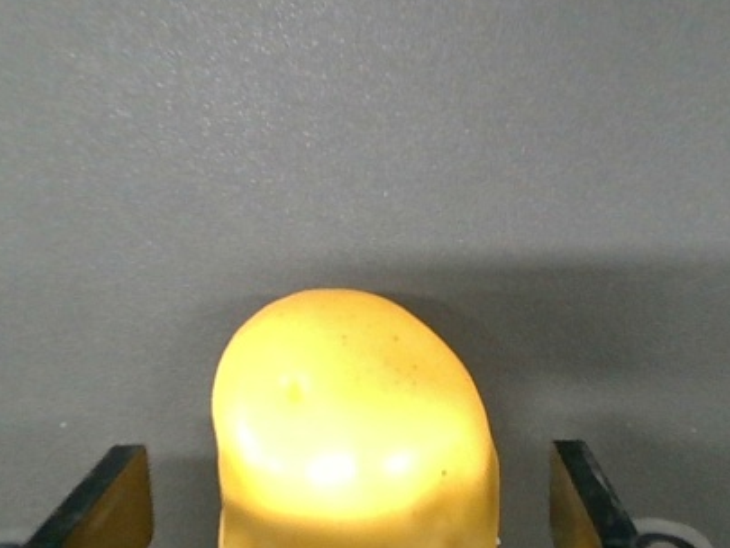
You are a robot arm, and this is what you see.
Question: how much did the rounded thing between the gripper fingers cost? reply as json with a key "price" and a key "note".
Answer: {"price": null, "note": "can't tell the price from a photo"}

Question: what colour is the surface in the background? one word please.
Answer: grey

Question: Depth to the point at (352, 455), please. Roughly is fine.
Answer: approx. 142 mm

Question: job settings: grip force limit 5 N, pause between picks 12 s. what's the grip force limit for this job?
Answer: the grip force limit is 5 N.

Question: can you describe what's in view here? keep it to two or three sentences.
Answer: a rounded, shiny yellow-orange object with a few small dark specks sits at the bottom of the view, partly cut off by the edge. dark-edged gripper fingers show on either side of it. the background is a plain grey surface with soft shadows.

